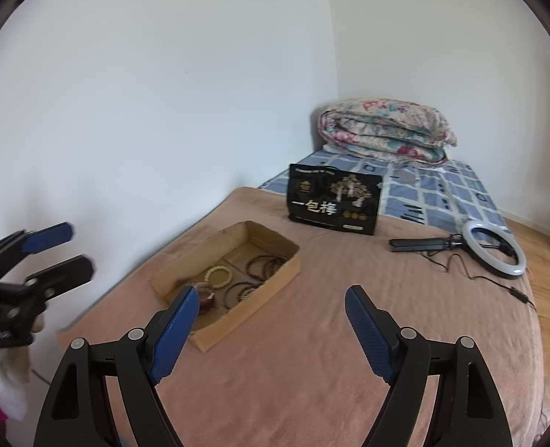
pixel (249, 222) vs pixel (418, 280) nearer = pixel (418, 280)
pixel (347, 85) z-depth (centimeters) = 129.7
pixel (348, 124) distance from lens (centimeters) = 102.5
pixel (320, 43) camera distance (centimeters) = 99.7
Euclidean distance pixel (347, 85) to pixel (170, 258) (centimeters) = 152.1
front-most of pixel (117, 201), pixel (170, 258) = pixel (117, 201)
